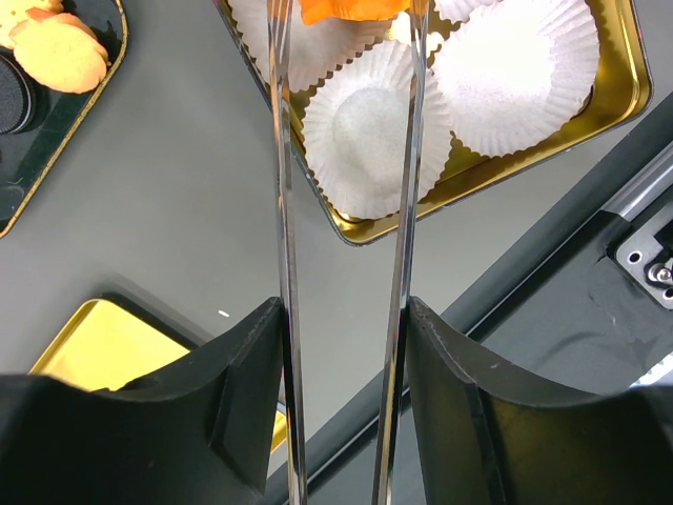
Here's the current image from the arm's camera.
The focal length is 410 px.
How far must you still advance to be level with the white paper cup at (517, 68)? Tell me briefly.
The white paper cup at (517, 68) is 13.9 cm ahead.

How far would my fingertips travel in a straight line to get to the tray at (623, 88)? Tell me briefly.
About 18.8 cm from the tray at (623, 88).

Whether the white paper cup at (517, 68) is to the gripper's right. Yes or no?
Yes

